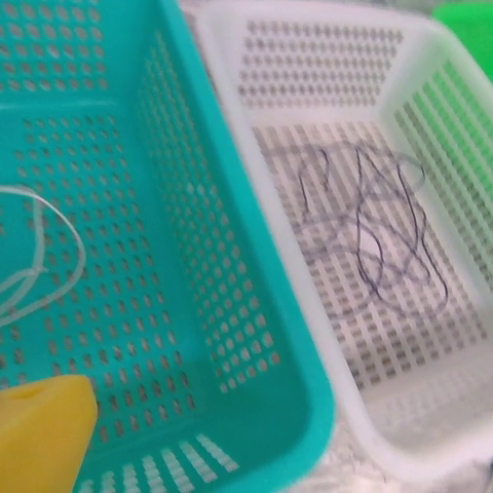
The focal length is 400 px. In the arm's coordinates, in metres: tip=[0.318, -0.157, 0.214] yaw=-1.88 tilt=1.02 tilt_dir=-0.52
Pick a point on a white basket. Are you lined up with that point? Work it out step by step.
White basket: pixel (419, 339)
Spot straight below the gripper: (204, 446)
Offset right in the picture ~ 0.178 m
Offset up in the picture ~ 0.091 m
Picture right, in the arm's axes = (cos(yaw), sin(yaw)) = (cos(-1.88), sin(-1.88)) = (-0.304, -0.953)
Picture up, in the arm's axes = (-sin(yaw), cos(yaw)) = (0.953, -0.304)
Move = offset right * picture right + offset up * picture up = 0.178 * (-0.304, -0.953) + 0.091 * (0.953, -0.304) = (0.033, -0.197) m
Target = tip + move = (0.318, -0.157) + (0.033, -0.197) = (0.351, -0.354) m
Length of the move = sqrt(0.033**2 + (-0.197)**2) = 0.200 m
Lined up (within 0.02 m)? 0.200 >= 0.02, so no
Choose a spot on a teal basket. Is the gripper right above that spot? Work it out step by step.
Teal basket: pixel (85, 105)
Spot straight below the gripper: (204, 446)
Offset right in the picture ~ -0.124 m
Offset up in the picture ~ 0.257 m
Picture right, in the arm's axes = (cos(yaw), sin(yaw)) = (cos(-1.88), sin(-1.88)) = (-0.304, -0.953)
Picture up, in the arm's axes = (-sin(yaw), cos(yaw)) = (0.953, -0.304)
Move = offset right * picture right + offset up * picture up = -0.124 * (-0.304, -0.953) + 0.257 * (0.953, -0.304) = (0.283, 0.040) m
Target = tip + move = (0.318, -0.157) + (0.283, 0.040) = (0.601, -0.117) m
Length of the move = sqrt(0.283**2 + 0.040**2) = 0.286 m
Lined up (within 0.02 m)? 0.286 >= 0.02, so no
